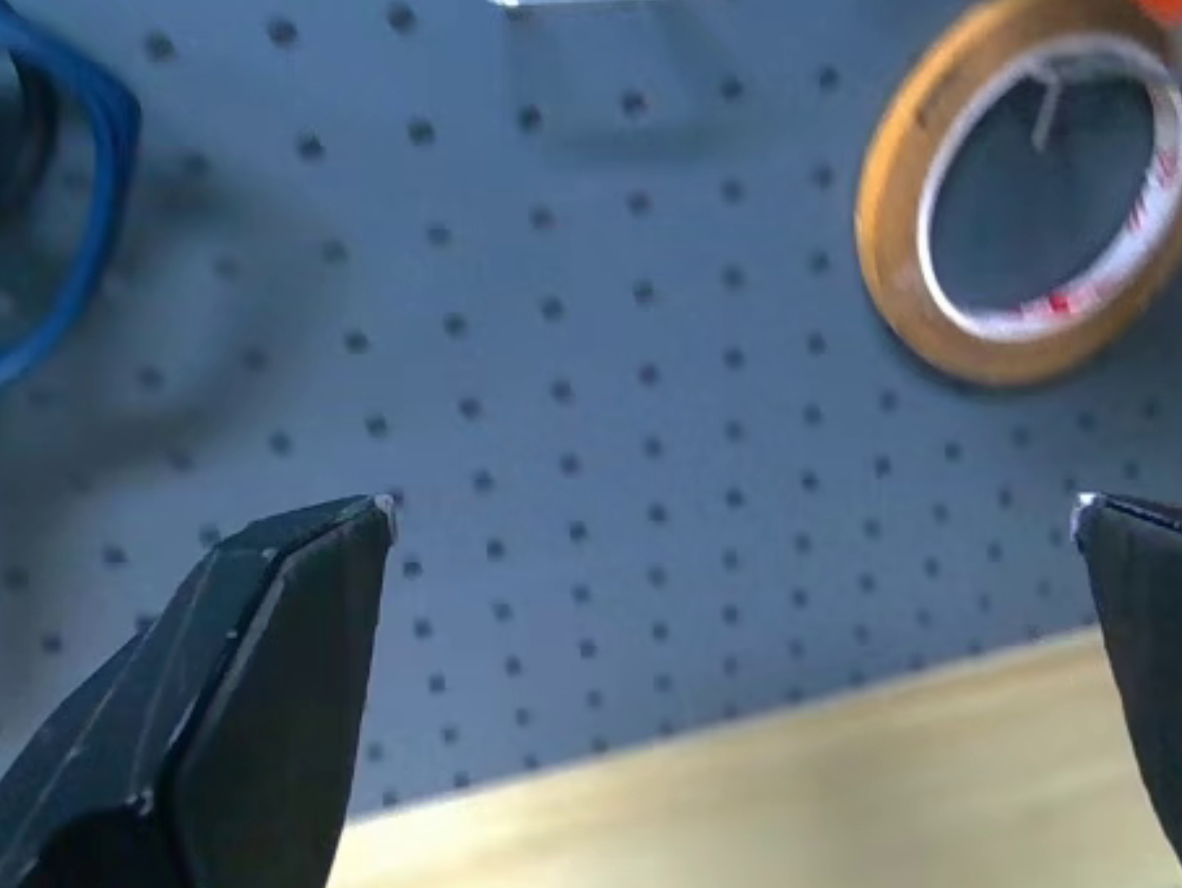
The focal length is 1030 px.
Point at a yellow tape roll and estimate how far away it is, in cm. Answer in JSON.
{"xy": [1066, 22], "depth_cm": 24.4}
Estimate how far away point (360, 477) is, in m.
0.274
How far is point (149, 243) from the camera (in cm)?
22.4
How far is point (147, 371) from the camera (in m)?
0.240
